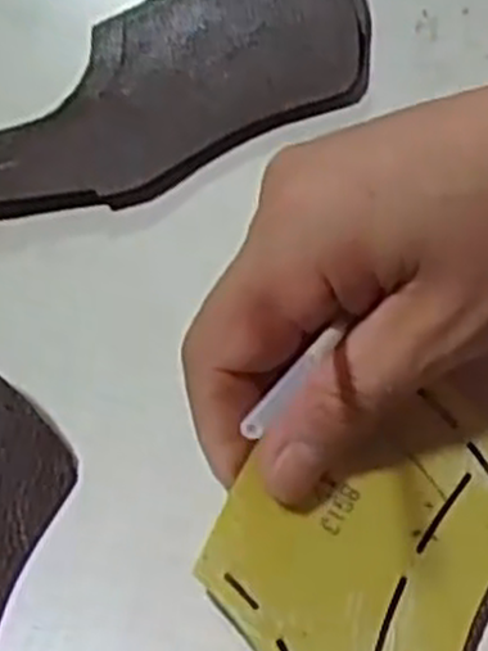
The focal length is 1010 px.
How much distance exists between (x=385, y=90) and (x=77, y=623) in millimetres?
203

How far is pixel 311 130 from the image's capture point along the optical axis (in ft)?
1.120

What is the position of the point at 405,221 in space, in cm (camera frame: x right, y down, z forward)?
(3.5, -2.3, 21.9)

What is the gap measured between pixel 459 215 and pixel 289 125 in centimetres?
13.2

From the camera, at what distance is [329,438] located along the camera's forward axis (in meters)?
0.238

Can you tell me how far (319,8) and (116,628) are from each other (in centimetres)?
22.5

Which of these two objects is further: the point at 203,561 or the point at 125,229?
the point at 125,229

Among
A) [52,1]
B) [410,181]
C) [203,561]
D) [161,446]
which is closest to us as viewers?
[410,181]

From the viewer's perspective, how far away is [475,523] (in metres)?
0.251

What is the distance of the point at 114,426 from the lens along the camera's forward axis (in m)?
0.285

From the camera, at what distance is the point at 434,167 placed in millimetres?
222

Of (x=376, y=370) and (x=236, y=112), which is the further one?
(x=236, y=112)

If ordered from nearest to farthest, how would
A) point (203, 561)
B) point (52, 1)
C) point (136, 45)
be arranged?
point (203, 561) → point (136, 45) → point (52, 1)

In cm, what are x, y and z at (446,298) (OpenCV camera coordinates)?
(4.6, -0.6, 22.4)

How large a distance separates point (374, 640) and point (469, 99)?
133 mm

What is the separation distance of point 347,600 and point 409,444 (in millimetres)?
42

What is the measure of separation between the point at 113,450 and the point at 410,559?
87 mm

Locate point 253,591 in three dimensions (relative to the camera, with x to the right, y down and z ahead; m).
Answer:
(0.002, 0.064, 0.242)

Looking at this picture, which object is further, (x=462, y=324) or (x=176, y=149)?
(x=176, y=149)

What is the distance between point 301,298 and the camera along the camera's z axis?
0.227 m

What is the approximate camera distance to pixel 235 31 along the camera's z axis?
36.1 cm

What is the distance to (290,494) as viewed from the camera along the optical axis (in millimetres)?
243

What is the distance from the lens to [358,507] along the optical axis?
250mm
